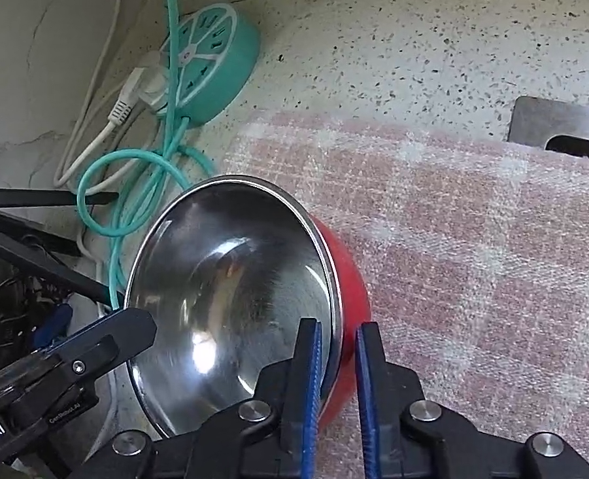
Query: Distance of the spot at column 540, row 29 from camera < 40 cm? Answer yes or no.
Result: yes
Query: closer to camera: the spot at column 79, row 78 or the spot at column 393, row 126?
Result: The spot at column 393, row 126 is closer.
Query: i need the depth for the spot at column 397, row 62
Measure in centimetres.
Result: Roughly 23.0 cm.
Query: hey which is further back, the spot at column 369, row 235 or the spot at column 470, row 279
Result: I'd go with the spot at column 369, row 235.
